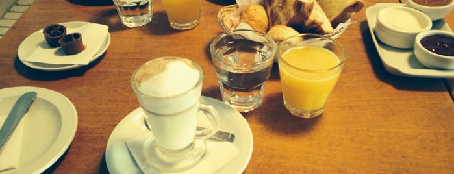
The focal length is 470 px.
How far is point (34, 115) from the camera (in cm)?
58.1
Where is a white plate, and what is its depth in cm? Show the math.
Pixel: (40, 38)
Opposite edges: (17, 53), (110, 43)
Size in the image = sqrt((110 - 17)^2 + (53 - 43)^2) = 94 px
Actual size: about 13.8 cm
Depth = focal length * actual size / size in the image = 470 * 13.8 / 94 = 69.0 cm
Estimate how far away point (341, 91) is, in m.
0.62
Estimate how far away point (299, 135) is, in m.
0.56
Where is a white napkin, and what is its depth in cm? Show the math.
Pixel: (81, 58)
Opposite edges: (25, 60), (106, 34)
Size in the image = sqrt((106 - 25)^2 + (60 - 34)^2) = 85 px
Actual size: about 12.4 cm
Depth = focal length * actual size / size in the image = 470 * 12.4 / 85 = 68.6 cm
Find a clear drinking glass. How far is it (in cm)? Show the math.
Pixel: (173, 112)
Opposite edges: (165, 58), (183, 169)
Size in the image = sqrt((183 - 165)^2 + (169 - 58)^2) = 112 px
Actual size: about 11.7 cm
Depth = focal length * actual size / size in the image = 470 * 11.7 / 112 = 49.1 cm
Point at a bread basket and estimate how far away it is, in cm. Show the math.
Pixel: (230, 24)
Opposite edges: (217, 15), (343, 30)
Size in the image = sqrt((343 - 217)^2 + (30 - 15)^2) = 127 px
Actual size: about 18.9 cm
Depth = focal length * actual size / size in the image = 470 * 18.9 / 127 = 69.9 cm
